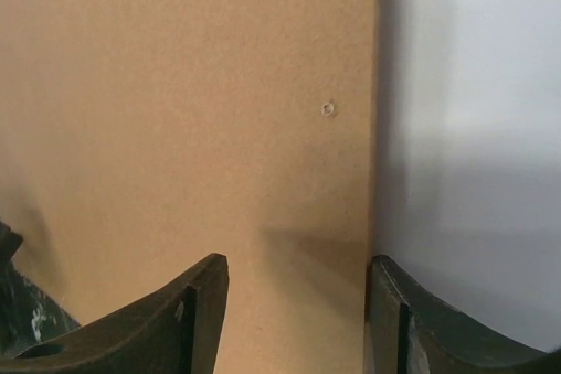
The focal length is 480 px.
The brown backing board at [157, 54]: still ahead of the fingertips after they advance 40 millimeters in the direction they face?
=> yes
You're trying to reach the brown backing board at [157, 54]. Move left or right?
=> left
